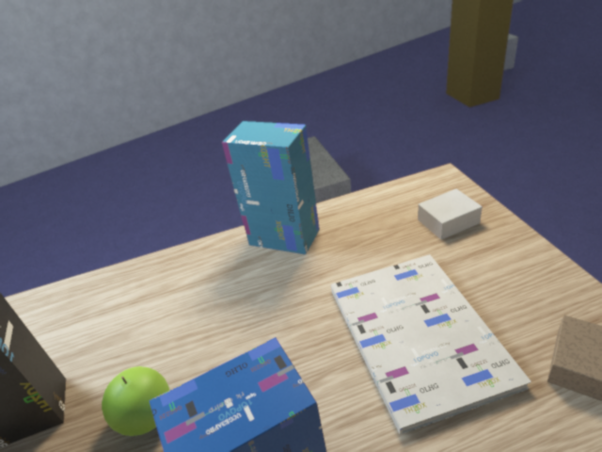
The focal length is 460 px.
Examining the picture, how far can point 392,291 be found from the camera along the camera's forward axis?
0.568 m

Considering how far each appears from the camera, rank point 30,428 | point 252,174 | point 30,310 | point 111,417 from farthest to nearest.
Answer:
point 30,310, point 252,174, point 30,428, point 111,417

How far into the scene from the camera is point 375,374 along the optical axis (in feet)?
1.578

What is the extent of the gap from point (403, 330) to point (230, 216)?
69.31 inches

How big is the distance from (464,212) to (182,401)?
47.1 cm

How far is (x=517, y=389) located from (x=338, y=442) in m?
0.186

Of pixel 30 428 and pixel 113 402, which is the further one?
pixel 30 428

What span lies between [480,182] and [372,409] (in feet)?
6.257

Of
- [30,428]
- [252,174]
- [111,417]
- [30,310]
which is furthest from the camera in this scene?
[30,310]

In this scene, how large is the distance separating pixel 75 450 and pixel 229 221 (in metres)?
1.729

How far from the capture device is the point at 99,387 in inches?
20.81

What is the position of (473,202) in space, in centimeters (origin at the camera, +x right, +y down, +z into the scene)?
(24.7, -3.3, 65.6)

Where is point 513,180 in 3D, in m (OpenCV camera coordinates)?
(0.989, -0.213, 2.142)

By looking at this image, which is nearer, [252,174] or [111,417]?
[111,417]

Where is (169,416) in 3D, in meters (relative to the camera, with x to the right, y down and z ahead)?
(-0.088, 0.128, 0.310)

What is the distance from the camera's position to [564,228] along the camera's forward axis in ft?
6.045

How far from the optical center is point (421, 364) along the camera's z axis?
19.00 inches

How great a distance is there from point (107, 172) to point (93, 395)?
8.017 ft

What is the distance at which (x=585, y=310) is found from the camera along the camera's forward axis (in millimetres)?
525

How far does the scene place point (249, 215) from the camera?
2.143 feet

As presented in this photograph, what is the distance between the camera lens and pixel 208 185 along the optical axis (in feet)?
8.070

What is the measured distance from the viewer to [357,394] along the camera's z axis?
1.574 feet

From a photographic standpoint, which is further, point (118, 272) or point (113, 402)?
point (118, 272)
